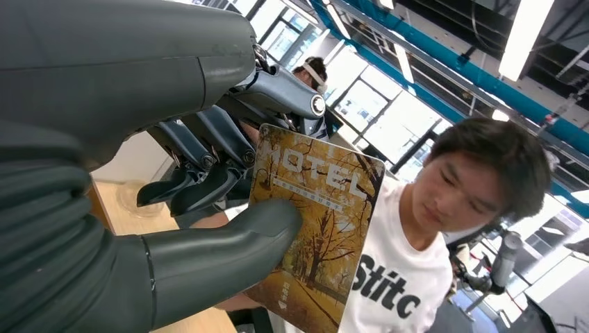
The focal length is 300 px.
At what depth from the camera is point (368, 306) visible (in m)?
0.65

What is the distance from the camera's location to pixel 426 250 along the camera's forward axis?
667 millimetres

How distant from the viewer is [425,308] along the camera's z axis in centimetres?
68.9

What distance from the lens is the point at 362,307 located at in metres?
0.64

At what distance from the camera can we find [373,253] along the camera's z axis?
63.7cm

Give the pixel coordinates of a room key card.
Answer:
(315, 222)

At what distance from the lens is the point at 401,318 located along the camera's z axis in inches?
26.52

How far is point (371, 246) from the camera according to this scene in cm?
63.8
